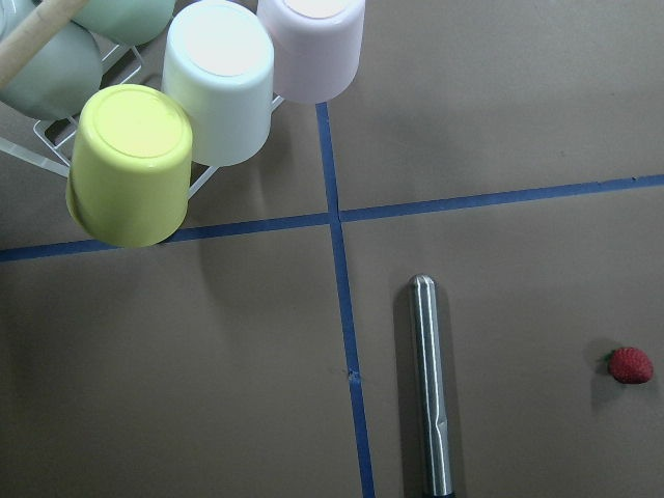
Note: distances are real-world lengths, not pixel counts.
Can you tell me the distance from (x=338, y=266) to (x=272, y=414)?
0.134 metres

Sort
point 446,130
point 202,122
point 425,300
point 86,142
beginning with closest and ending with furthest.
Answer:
point 86,142
point 202,122
point 425,300
point 446,130

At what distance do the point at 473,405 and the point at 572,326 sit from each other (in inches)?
4.24

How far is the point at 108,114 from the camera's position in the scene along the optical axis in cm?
25.4

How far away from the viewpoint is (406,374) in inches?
15.81

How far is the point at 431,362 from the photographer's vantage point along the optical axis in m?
0.385

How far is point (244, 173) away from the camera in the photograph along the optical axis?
40.8 centimetres

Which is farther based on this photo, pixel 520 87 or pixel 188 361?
pixel 520 87

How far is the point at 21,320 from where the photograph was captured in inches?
15.49

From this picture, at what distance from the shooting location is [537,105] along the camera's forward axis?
42.1 centimetres

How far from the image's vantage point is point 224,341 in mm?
398

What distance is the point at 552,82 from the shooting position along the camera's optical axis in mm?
423

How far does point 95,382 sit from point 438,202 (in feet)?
1.051

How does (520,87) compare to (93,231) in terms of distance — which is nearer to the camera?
(93,231)

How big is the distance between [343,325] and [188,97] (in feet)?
0.717

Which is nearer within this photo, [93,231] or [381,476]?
[93,231]

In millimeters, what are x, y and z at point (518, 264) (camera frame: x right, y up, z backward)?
(158, -10, -411)

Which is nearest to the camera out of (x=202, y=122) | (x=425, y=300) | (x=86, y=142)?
(x=86, y=142)

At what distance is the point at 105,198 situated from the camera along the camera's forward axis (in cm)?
27.1

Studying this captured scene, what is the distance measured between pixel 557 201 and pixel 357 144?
0.179 metres

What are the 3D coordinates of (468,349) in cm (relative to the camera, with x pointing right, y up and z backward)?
(11.4, -8.2, -40.5)

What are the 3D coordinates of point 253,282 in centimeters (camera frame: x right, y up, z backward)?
(-6.6, -2.6, -40.2)

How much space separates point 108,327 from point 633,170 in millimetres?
466
